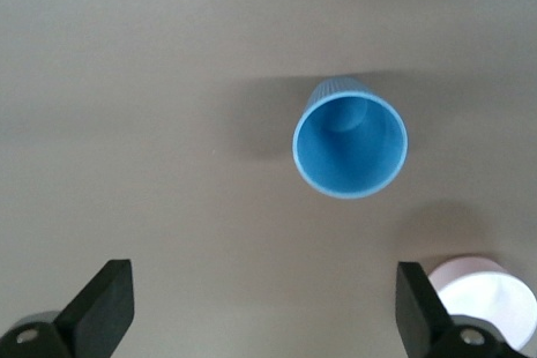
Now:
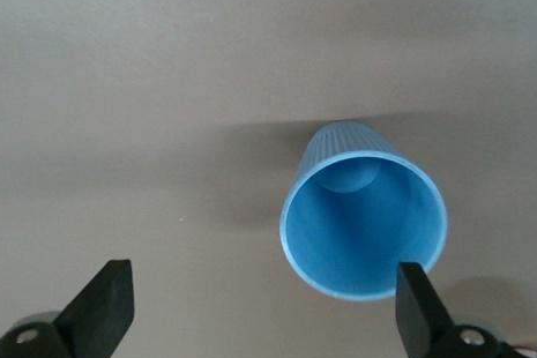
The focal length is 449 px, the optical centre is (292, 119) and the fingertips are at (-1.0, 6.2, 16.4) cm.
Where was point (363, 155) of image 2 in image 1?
[352, 94]
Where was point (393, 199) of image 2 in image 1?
[374, 133]
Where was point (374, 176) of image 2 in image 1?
[362, 117]
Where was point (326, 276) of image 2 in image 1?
[324, 182]
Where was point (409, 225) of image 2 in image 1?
[383, 150]
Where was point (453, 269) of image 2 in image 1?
[418, 192]
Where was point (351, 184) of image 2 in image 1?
[345, 124]
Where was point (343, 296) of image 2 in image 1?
[336, 194]
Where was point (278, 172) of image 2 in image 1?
[287, 116]
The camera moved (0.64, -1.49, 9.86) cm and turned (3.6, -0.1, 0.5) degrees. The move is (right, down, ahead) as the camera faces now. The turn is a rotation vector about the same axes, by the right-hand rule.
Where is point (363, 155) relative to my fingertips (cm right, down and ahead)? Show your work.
In image 1: (352, 94)
Lens distortion: small
With the camera's turn undone = (352, 94) rotated by (-3.6, 0.1, -0.5) degrees = (353, 122)
Parallax in y = 122 − 155 = -33 px
Pixels from centre = 122 − 119 = 3 px
Depth = (focal length × move down − pixels from centre × move ahead) ÷ parallax = (449 × (-1.49) − 3 × 9.86) ÷ (-33) = (-669.01 − 29.58) ÷ (-33) = -698.59 ÷ (-33) = 21.2 cm
Right of the camera = (x − centre x) × depth ÷ focal length = (363 − 292) × 21.2 ÷ 449 = 3.4 cm
Down from the camera = (y − centre y) × depth ÷ focal length = (155 − 119) × 21.2 ÷ 449 = 1.7 cm
From the fingertips = (right, down, depth) − fingertips = (3.4, 1.7, 21.2) − (-1.0, 6.2, 16.4) = (4.4, -4.5, 4.8) cm
Between the fingers? no
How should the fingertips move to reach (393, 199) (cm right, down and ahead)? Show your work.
In image 1: (374, 133)
Lens distortion: small
With the camera's turn undone = (374, 133) rotated by (-3.6, 0.1, -0.5) degrees = (375, 161)
Parallax in y = 161 − 199 = -38 px
Pixels from centre = 161 − 119 = 42 px
Depth = (focal length × move down − pixels from centre × move ahead) ÷ parallax = (449 × (-1.49) − 42 × 9.86) ÷ (-38) = (-669.01 − 414.12) ÷ (-38) = -1083.13 ÷ (-38) = 28.5 cm
Right of the camera = (x − centre x) × depth ÷ focal length = (393 − 292) × 28.5 ÷ 449 = 6.4 cm
Down from the camera = (y − centre y) × depth ÷ focal length = (199 − 119) × 28.5 ÷ 449 = 5.1 cm
From the fingertips = (right, down, depth) − fingertips = (6.4, 5.1, 28.5) − (-1.0, 6.2, 16.4) = (7.4, -1.1, 12.1) cm
Between the fingers? no
